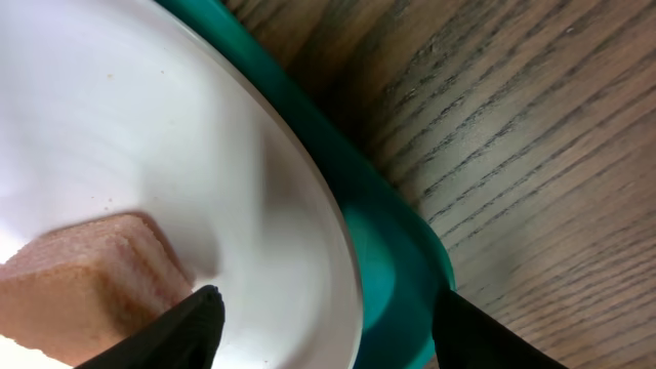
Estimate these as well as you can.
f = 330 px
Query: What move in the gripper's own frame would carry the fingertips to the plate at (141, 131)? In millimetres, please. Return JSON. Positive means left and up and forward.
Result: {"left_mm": 47, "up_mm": 47, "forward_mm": 12}
